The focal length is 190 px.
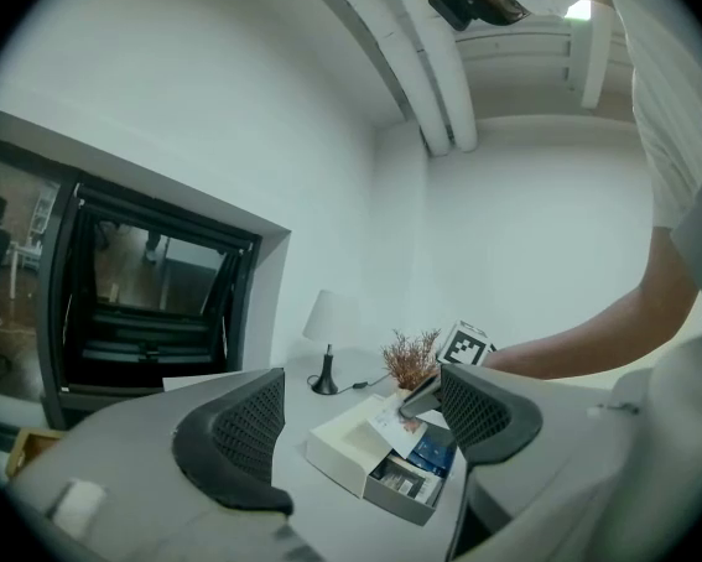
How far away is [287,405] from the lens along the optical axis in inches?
19.32

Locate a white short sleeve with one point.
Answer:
(677,126)

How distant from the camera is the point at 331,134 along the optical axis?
36.38 inches

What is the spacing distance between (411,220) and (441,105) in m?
0.980

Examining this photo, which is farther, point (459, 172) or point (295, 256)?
point (459, 172)

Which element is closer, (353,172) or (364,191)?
(353,172)

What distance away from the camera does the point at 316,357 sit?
3.084 feet

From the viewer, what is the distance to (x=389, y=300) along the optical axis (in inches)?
43.61

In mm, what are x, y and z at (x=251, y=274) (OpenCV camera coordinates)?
(-517, -31, 918)

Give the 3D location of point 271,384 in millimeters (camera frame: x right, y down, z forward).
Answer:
(-36, 47, 76)

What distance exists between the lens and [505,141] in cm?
90.3

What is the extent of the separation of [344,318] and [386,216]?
853mm

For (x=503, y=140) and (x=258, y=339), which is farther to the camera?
(x=503, y=140)

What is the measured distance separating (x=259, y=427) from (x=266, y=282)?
33.75 inches

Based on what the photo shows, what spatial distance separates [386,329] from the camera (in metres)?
1.088

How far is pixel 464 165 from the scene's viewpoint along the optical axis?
1.088 metres

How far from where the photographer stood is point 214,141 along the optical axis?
47.9 centimetres

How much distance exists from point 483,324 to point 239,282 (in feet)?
4.488
